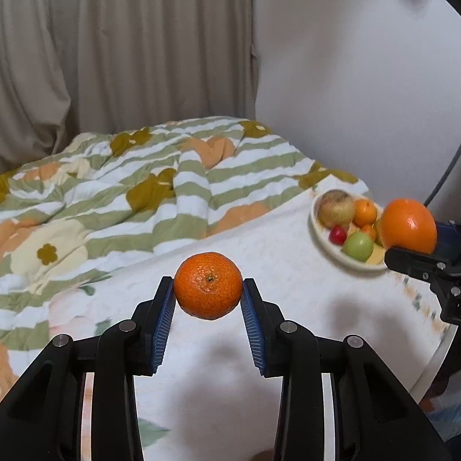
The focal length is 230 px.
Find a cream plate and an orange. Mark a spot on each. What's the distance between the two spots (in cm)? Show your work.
Cream plate: pixel (371, 265), depth: about 29.0 cm
Orange: pixel (207, 282), depth: about 10.3 cm
Offset in the image plane: about 26.1 cm
Depth offset = 29.0 - 10.3 = 18.7 cm
Straight-line distance = sqrt(offset in the image plane^2 + depth offset^2) = sqrt(26.1^2 + 18.7^2) = 32.1 cm
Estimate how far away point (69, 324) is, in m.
0.260
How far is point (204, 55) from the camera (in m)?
1.083
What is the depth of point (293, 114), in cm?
106.0
